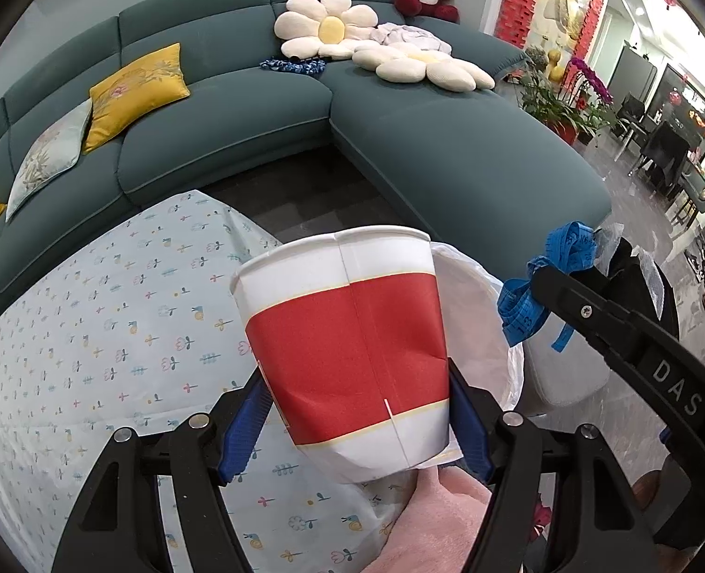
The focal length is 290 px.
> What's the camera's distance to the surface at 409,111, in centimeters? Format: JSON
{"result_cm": 63.6}
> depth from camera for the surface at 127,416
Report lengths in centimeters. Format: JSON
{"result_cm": 22.3}
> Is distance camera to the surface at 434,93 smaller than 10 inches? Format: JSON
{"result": false}
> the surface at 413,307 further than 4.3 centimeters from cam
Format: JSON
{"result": true}
